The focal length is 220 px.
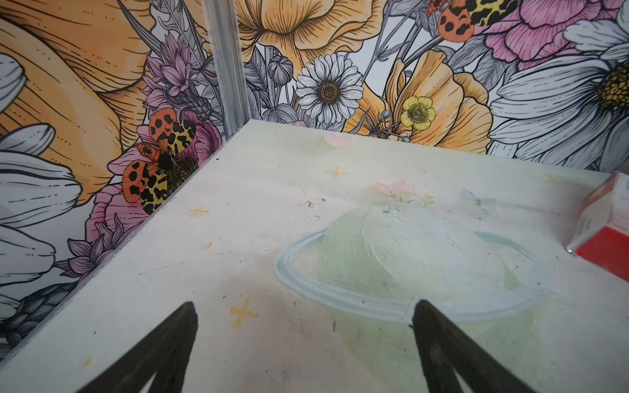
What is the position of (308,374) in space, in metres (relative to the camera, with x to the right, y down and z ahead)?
(0.000, 0.124, 0.158)

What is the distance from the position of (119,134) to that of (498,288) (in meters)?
0.442

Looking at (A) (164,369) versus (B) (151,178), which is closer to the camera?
(A) (164,369)

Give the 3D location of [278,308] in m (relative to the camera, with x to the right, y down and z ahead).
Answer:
(-0.025, 0.096, 0.190)

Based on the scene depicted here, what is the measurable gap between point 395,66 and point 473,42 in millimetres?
108

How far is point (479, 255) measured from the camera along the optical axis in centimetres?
23.3

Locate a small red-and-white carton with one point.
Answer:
(610, 231)

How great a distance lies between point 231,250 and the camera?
0.760ft

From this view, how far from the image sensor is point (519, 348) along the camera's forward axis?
17.3cm

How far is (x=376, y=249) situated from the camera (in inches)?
9.26

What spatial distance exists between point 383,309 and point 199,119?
0.402 meters

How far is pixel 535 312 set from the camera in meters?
0.194

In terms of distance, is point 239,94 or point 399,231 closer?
point 399,231

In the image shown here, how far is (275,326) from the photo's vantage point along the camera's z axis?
0.180 m

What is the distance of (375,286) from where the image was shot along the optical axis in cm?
20.5

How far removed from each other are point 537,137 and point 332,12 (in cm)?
39.5

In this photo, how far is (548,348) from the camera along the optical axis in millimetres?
174
